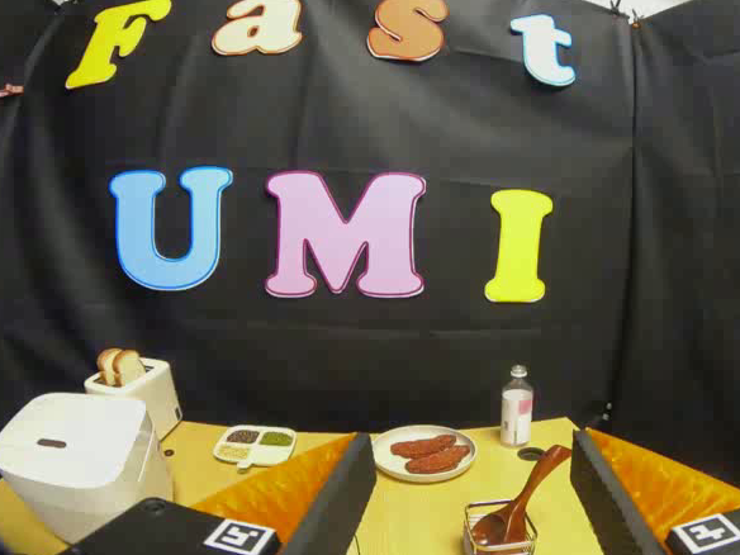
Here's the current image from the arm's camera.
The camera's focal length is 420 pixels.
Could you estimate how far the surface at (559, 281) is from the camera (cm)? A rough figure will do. 97
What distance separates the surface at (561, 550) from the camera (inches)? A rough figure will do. 15
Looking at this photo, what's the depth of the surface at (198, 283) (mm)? 893
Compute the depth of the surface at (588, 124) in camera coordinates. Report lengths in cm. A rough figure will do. 98
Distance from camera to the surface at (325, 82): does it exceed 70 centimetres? Yep
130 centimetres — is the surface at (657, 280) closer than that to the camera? Yep
